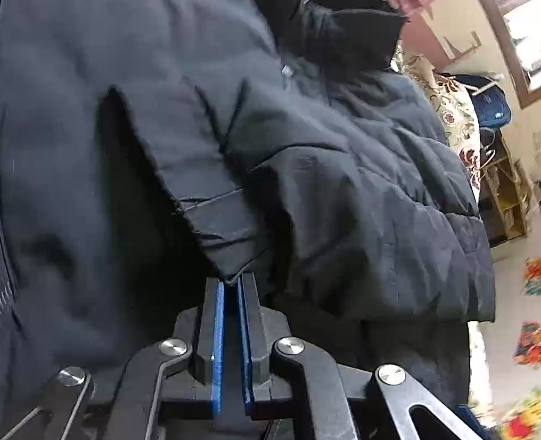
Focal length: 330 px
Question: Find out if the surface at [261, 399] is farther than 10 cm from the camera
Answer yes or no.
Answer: No.

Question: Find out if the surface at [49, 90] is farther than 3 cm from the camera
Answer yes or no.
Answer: Yes.

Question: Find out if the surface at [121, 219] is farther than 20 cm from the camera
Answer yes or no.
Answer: No.

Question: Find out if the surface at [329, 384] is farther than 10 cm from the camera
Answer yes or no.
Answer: No.

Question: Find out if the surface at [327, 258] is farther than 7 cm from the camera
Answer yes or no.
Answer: Yes.

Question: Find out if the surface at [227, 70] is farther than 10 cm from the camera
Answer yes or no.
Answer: Yes.

